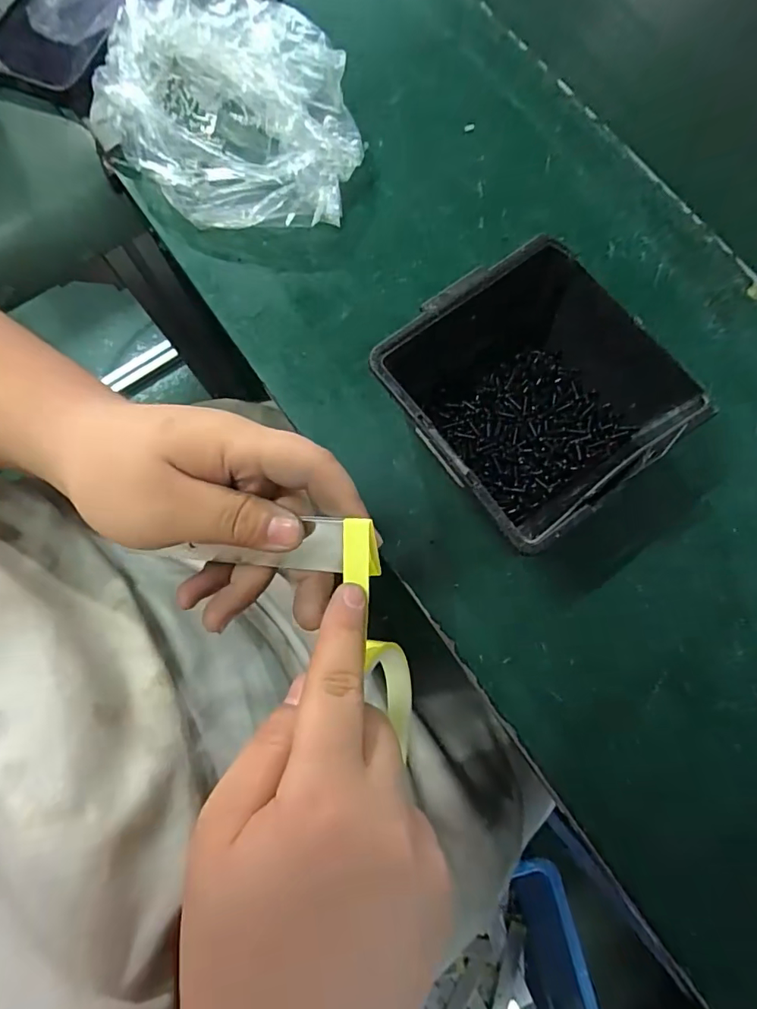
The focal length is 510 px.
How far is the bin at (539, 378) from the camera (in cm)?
25.9
